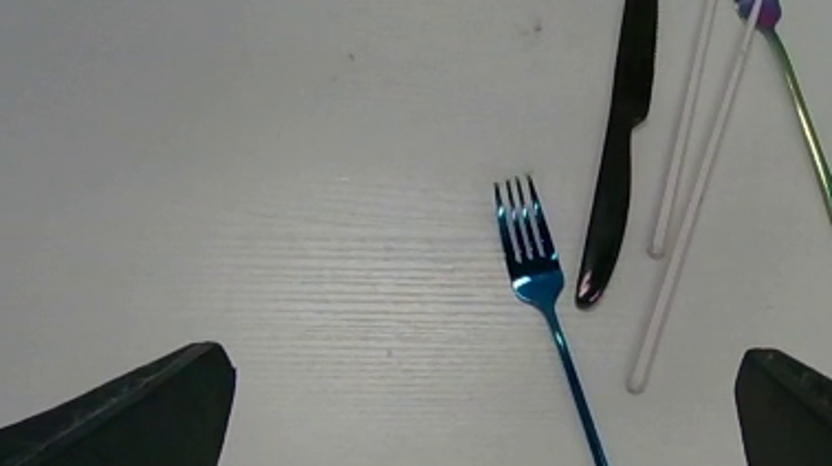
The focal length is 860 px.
In which lateral direction, left or right, does the blue fork near 579,409 sit relative to the gripper?
right

Along the approach vector, what's the offset from the TCP to the blue fork near 579,409? Use mm.
108 millimeters

